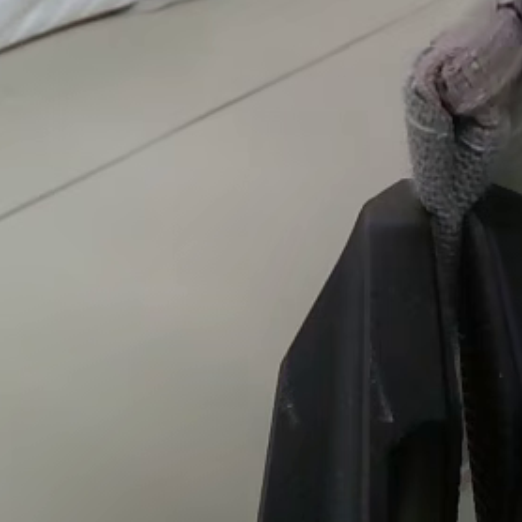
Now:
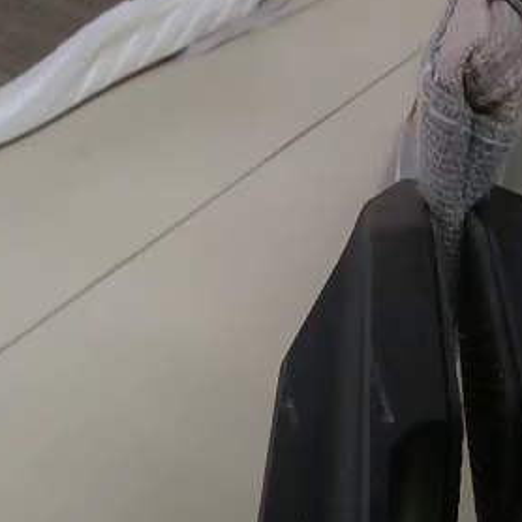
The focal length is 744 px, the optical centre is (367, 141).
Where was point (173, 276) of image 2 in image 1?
[76, 223]
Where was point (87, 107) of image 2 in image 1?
[24, 49]
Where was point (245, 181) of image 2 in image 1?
[166, 139]
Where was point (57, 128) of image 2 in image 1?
out of view
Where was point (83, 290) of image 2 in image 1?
out of view
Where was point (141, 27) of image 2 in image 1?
out of view
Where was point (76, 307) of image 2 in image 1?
out of view
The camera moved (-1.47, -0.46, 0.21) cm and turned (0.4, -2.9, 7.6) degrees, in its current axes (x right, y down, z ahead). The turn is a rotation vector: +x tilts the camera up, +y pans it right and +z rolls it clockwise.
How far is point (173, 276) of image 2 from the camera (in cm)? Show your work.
Same point in image 1: (76, 223)
Lens distortion: small
Corrected for the turn = (76, 223) rotated by (-0.4, 2.9, -7.6) degrees = (132, 261)
Parallax in x = 132 − 173 = -41 px
Pixels from centre = 132 − 367 = -235 px
Depth = (focal length × move right − pixels from centre × move ahead) / parallax = (744 × (-1.47) − (-235) × 0.21) / (-41) = (-1093.68 − (-49.35)) / (-41) = -1044.33 / (-41) = 25.5 cm
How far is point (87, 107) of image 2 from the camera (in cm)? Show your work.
Same point in image 1: (24, 49)
Lens distortion: small
Corrected for the turn = (24, 49) rotated by (-0.4, 2.9, -7.6) degrees = (60, 99)
Parallax in x = 60 − 87 = -27 px
Pixels from centre = 60 − 367 = -307 px
Depth = (focal length × move right − pixels from centre × move ahead) / parallax = (744 × (-1.47) − (-307) × 0.21) / (-27) = (-1093.68 − (-64.47)) / (-27) = -1029.21 / (-27) = 38.1 cm
